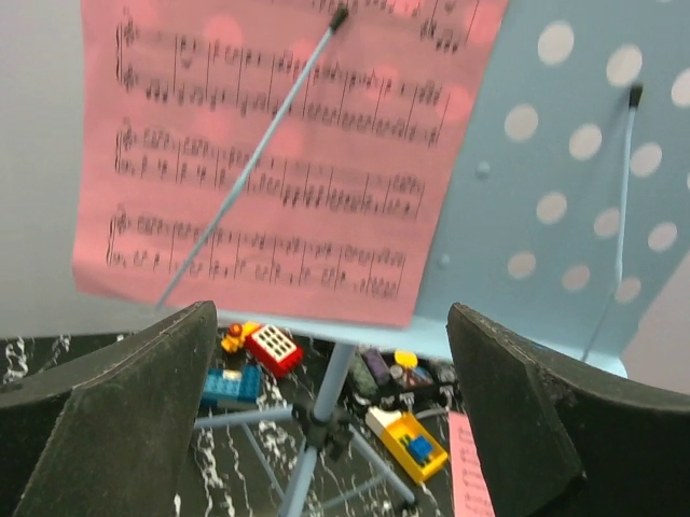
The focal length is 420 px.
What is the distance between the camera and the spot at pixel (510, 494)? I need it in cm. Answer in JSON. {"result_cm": 9.9}
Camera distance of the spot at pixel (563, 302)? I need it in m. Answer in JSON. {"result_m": 0.303}
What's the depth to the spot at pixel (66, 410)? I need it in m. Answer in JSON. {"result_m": 0.067}
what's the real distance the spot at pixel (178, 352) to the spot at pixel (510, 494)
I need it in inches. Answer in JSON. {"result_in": 3.6}
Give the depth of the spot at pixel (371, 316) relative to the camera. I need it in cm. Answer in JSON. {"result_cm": 27.9}
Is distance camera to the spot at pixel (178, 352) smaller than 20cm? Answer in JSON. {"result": true}
